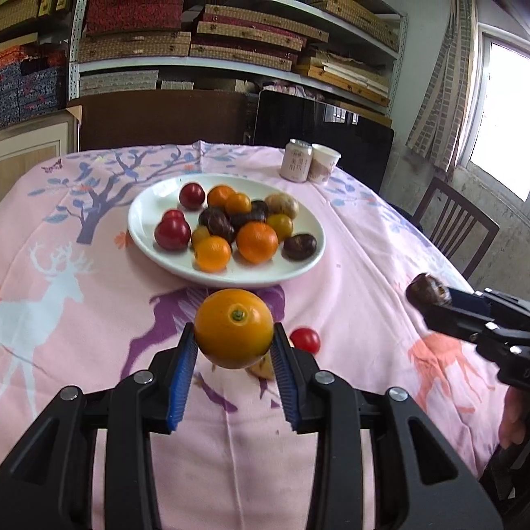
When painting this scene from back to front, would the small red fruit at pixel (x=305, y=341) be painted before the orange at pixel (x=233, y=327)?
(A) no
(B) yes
B
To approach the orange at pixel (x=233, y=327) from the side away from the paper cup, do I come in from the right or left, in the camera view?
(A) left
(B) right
A
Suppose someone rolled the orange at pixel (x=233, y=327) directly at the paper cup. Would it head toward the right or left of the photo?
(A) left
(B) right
B
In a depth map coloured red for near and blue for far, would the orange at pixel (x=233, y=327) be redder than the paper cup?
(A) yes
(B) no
A
